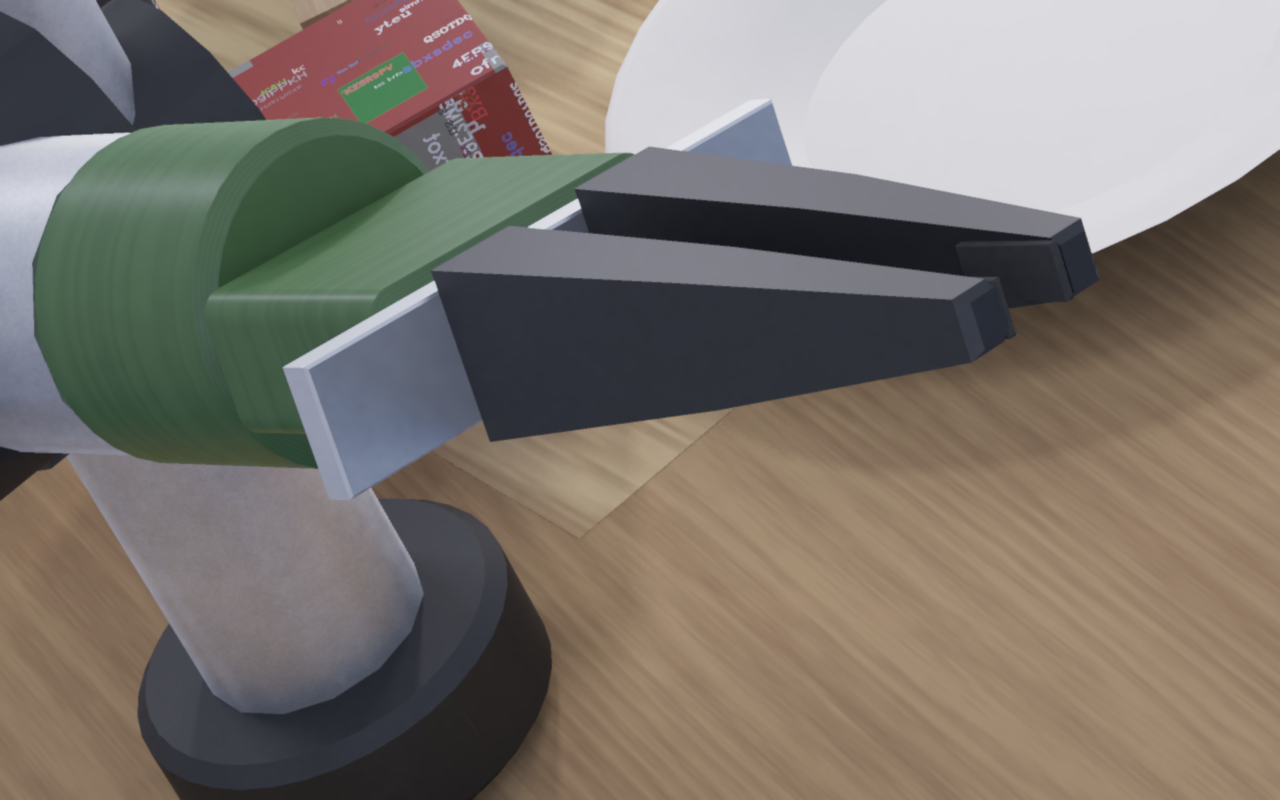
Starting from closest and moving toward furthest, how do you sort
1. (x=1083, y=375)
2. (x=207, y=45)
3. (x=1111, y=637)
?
1. (x=1111, y=637)
2. (x=1083, y=375)
3. (x=207, y=45)

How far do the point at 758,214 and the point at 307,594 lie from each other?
396mm

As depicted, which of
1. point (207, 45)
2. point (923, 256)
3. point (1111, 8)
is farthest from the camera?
point (207, 45)

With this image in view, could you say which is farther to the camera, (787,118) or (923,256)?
(787,118)

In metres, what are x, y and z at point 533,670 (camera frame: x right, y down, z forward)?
(-0.025, 0.064, 1.157)

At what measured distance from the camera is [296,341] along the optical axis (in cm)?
77.8

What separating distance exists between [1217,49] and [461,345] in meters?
0.53

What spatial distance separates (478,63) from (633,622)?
0.16 m

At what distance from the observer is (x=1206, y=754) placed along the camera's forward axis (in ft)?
3.49

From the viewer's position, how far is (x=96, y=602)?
1.27 meters

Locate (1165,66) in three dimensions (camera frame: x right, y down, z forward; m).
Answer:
(0.134, -0.085, 1.254)

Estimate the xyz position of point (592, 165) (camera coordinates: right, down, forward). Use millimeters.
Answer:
(-8, -38, 794)

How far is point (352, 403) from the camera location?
0.75 m

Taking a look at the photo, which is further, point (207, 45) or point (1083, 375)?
point (207, 45)

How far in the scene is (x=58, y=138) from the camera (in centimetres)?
87.3

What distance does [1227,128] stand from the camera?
121.8cm

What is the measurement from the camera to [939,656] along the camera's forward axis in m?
1.12

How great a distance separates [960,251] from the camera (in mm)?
716

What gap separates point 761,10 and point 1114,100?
0.12m

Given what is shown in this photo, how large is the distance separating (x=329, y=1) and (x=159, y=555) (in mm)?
318

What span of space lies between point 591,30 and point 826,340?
68.0 centimetres

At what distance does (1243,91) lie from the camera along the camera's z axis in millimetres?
1233
